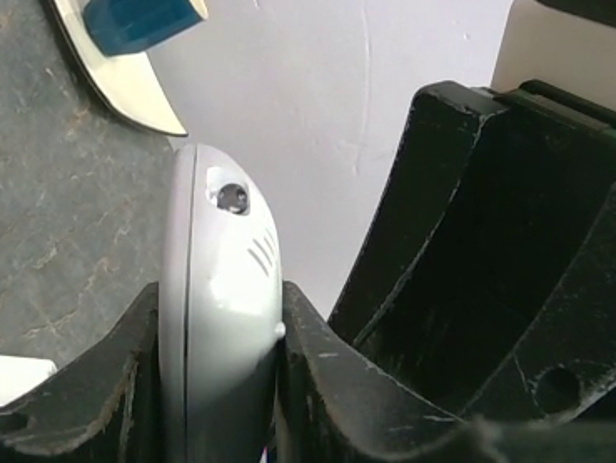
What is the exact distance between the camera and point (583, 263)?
13.3cm

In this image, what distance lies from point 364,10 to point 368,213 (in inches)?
9.47

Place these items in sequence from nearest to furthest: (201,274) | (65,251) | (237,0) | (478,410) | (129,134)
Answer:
(201,274)
(478,410)
(65,251)
(129,134)
(237,0)

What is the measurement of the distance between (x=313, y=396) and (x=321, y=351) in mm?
21

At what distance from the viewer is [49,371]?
37.1 centimetres

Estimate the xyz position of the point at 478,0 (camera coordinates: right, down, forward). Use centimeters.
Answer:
(19.3, -26.4, 76.5)

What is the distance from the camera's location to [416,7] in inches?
30.33

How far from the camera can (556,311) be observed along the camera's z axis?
0.447 ft

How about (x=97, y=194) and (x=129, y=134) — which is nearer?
(x=97, y=194)

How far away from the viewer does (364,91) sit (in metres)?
0.792

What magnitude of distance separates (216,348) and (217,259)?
1.3 centimetres

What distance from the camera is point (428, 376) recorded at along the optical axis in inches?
7.37

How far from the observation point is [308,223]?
824 mm

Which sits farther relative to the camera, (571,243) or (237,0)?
(237,0)

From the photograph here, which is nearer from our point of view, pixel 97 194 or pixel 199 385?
pixel 199 385

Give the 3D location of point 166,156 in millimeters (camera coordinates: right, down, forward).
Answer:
(-166, -88, 749)

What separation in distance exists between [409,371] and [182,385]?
9.7cm

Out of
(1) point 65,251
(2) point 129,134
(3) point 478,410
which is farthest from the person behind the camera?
(2) point 129,134

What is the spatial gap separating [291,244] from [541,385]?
2.289 ft

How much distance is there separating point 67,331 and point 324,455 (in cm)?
38.2

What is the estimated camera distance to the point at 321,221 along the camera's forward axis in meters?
0.823

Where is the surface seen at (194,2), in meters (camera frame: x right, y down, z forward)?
(-0.114, -0.228, 0.639)

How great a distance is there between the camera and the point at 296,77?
792mm
